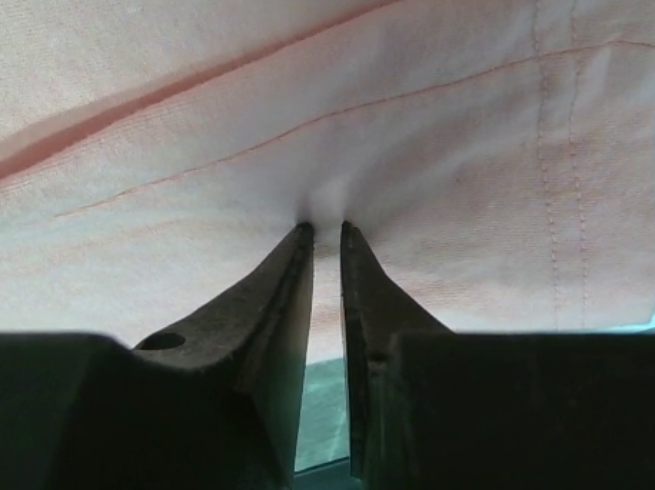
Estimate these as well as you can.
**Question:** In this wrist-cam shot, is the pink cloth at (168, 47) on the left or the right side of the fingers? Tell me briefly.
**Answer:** Left, as far as I can tell.

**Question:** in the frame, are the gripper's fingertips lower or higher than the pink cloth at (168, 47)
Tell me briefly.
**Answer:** The gripper's fingertips are lower in the frame.

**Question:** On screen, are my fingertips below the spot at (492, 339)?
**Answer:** No.

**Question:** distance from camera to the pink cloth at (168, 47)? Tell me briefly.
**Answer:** Somewhere near 4.0 inches.

